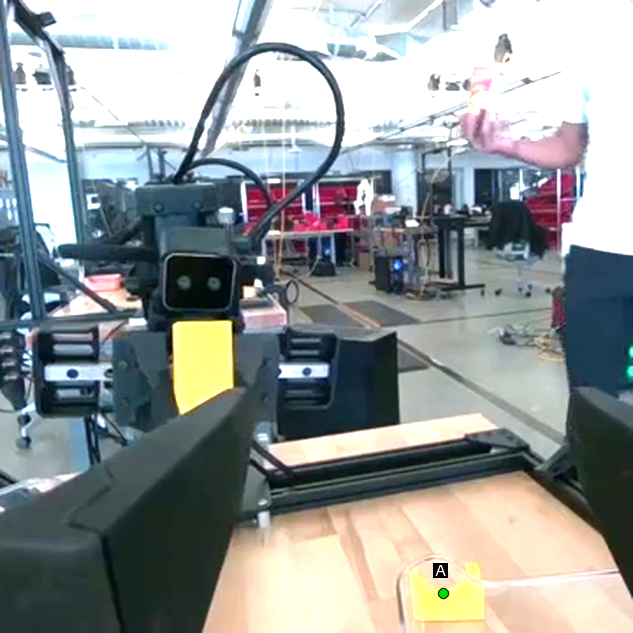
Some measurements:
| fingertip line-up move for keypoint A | 5.0 cm right and 31.0 cm down |
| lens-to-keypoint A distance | 44.5 cm |
